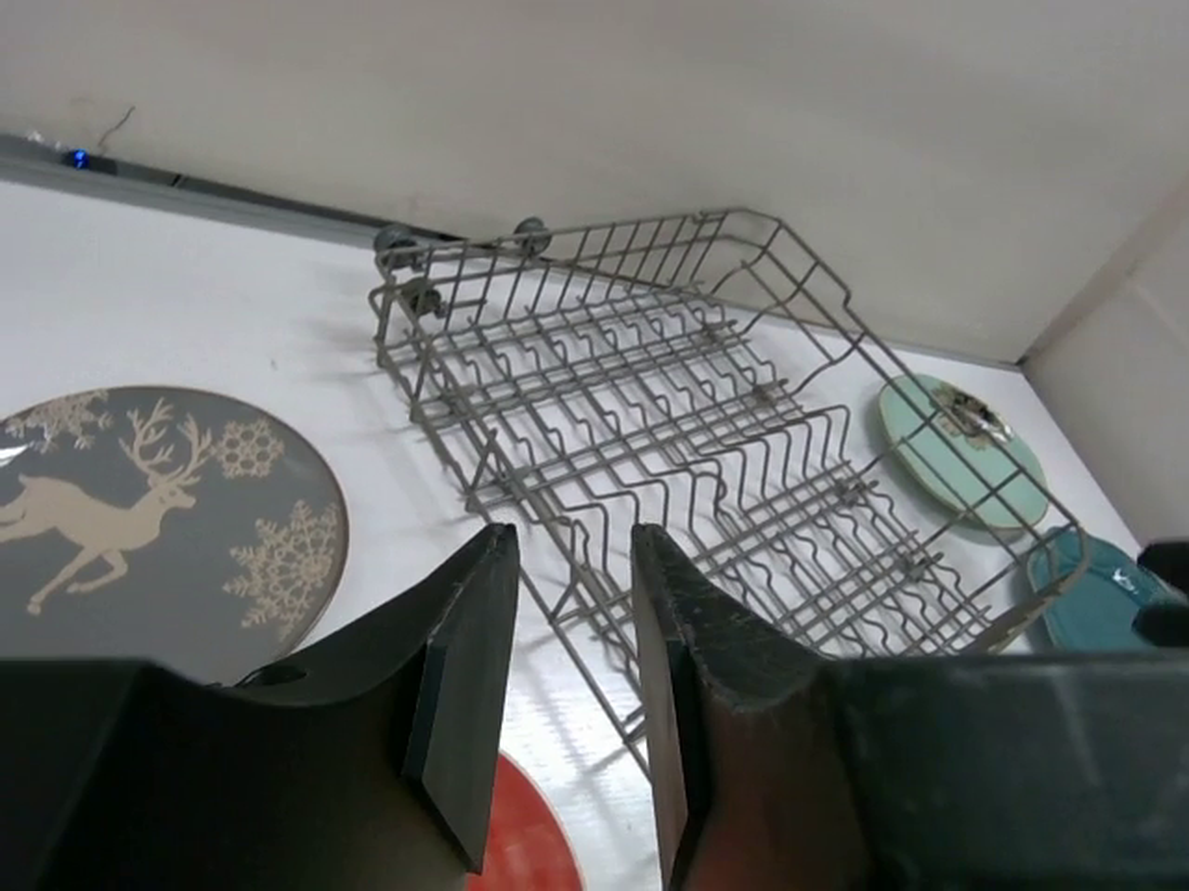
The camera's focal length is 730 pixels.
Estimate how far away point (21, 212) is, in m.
0.517
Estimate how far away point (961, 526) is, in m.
0.672
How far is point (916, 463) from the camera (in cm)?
69.2
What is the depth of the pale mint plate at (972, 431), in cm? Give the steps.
Physical size ≈ 19.9 cm
Opposite edges: (892, 382), (1034, 524)
Size in pixels = sqrt((1034 - 892)^2 + (524 - 382)^2) = 201 px
Depth = focal length * physical size / size in pixels = 730 * 19.9 / 201 = 72.3 cm
